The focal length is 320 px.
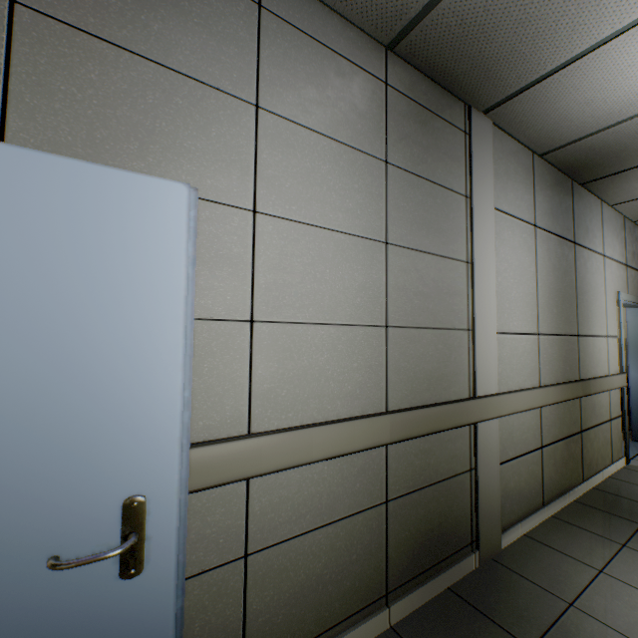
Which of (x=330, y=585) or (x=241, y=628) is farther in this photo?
(x=330, y=585)

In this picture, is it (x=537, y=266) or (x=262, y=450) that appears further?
(x=537, y=266)

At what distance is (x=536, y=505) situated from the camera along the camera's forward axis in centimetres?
274

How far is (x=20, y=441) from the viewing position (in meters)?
0.82

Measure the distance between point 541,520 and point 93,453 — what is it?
11.2ft

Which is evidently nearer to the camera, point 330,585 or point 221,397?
point 221,397

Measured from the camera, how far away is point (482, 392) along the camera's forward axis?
2.31 metres

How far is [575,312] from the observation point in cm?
339

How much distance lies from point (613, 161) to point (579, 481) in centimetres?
321

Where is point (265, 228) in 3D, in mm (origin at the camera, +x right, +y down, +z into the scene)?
(-241, -408, 1442)

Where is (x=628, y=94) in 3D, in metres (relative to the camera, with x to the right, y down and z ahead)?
(2.19, -1.59, 2.25)

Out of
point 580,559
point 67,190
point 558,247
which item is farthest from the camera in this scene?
point 558,247

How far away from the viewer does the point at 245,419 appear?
135 centimetres

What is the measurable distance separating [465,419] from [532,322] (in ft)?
4.37

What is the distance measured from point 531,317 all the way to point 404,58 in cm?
227

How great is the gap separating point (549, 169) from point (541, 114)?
94cm

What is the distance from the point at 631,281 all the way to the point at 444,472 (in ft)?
15.4

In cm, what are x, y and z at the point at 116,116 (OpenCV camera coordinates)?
(-72, -72, 114)

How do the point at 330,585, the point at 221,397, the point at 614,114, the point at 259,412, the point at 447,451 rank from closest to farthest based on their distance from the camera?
the point at 221,397, the point at 259,412, the point at 330,585, the point at 447,451, the point at 614,114

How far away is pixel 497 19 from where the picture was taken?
1.74 metres

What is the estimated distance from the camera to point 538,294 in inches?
115

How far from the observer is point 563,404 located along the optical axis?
313cm

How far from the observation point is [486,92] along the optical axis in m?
2.25
